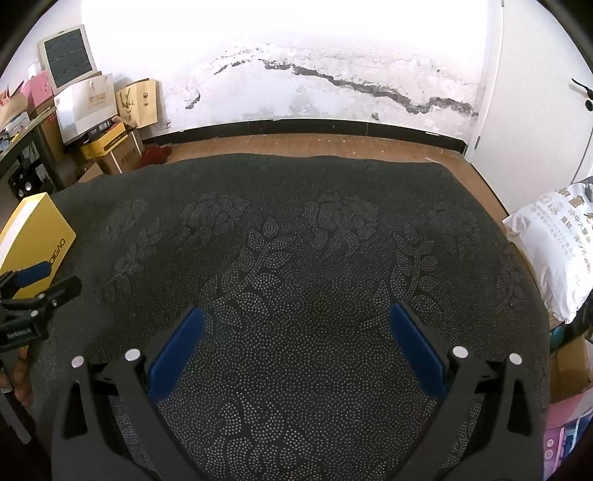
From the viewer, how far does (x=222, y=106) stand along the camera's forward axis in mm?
1263

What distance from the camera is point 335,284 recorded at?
0.206 meters

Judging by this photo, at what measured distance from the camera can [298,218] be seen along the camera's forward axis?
0.261 metres

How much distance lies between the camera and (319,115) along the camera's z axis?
1311 millimetres

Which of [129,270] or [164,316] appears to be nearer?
[164,316]

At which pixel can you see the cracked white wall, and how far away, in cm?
(333, 74), 108.7 cm

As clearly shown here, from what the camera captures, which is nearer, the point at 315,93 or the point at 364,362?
the point at 364,362

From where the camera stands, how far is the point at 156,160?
4.061ft

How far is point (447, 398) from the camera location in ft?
0.142

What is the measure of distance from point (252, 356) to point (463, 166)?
1.693m

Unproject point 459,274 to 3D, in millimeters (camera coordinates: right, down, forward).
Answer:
(179, 37, 204)

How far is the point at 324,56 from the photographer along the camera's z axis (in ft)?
3.282

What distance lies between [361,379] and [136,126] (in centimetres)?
175.1

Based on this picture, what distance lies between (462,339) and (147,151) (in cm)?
179.7

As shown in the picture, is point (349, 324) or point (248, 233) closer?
point (349, 324)

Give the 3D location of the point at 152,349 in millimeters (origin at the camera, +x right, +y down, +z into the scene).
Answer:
(-56, 42, 66)

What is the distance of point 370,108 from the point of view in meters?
1.239

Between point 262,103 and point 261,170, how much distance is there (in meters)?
1.230
